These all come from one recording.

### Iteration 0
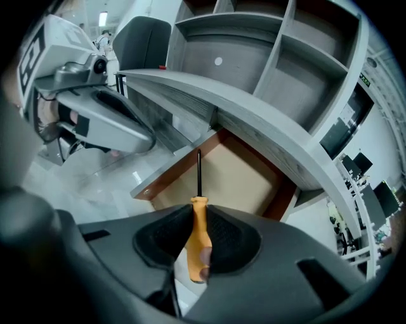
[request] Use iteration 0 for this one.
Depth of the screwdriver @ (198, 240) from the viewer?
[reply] approximately 9.8 cm

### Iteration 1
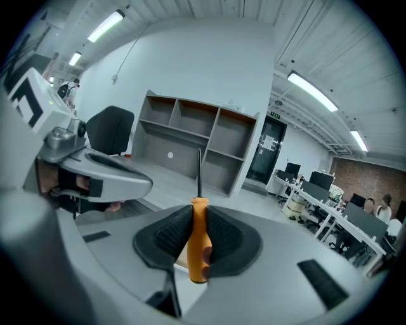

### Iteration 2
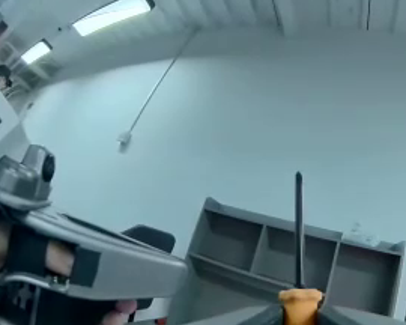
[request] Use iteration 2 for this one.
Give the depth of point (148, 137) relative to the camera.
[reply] approximately 173.3 cm
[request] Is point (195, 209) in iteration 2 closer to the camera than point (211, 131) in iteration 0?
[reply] no
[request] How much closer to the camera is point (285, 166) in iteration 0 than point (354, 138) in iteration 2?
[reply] 83.9 cm
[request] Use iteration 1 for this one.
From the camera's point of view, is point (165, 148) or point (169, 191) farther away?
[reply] point (165, 148)
